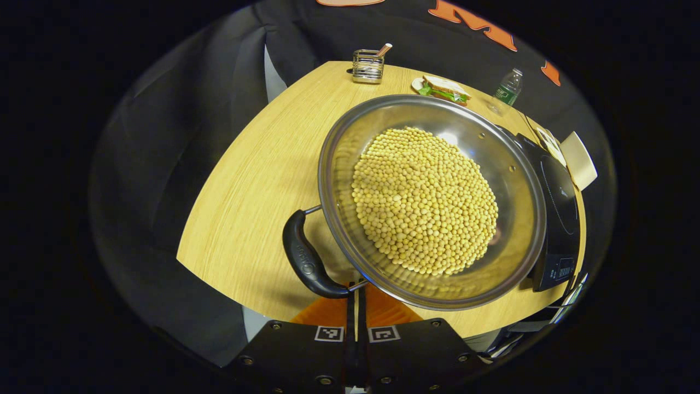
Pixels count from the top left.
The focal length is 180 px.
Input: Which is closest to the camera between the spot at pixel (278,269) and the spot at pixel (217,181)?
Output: the spot at pixel (278,269)
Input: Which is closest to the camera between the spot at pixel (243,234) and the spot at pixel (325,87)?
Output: the spot at pixel (243,234)
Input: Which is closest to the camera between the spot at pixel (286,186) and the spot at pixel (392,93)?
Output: the spot at pixel (286,186)
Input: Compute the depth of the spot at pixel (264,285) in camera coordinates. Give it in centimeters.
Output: about 13.2 centimetres
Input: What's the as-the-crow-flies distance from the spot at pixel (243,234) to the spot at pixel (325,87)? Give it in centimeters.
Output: about 35.2 centimetres
